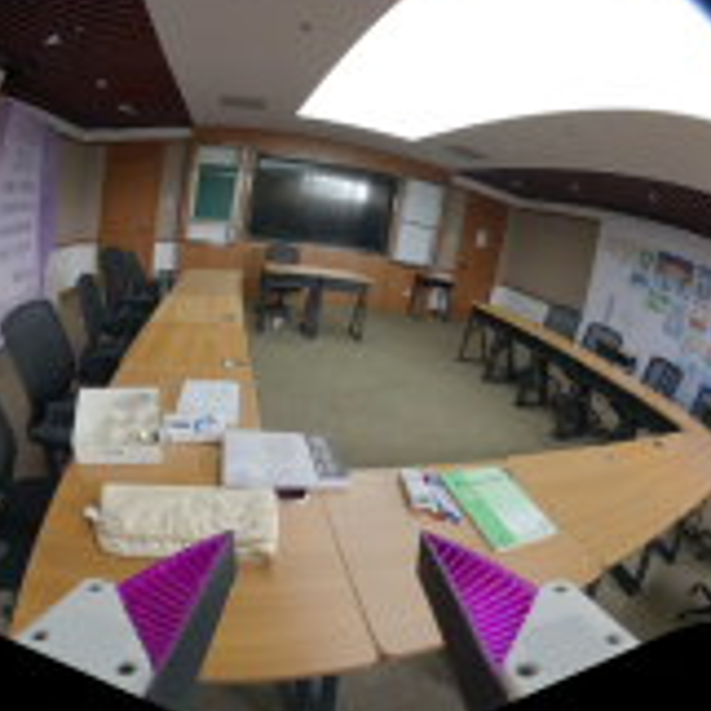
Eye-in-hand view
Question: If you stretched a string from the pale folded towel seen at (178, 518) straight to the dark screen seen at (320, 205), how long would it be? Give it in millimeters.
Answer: About 5737 millimeters.

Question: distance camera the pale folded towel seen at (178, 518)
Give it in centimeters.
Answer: About 60 centimeters.

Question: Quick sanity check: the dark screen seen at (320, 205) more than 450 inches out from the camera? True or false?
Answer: False.

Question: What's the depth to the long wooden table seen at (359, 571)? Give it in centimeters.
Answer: About 61 centimeters.

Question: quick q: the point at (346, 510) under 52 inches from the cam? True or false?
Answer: True.

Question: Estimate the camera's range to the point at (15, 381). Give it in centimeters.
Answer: About 224 centimeters.

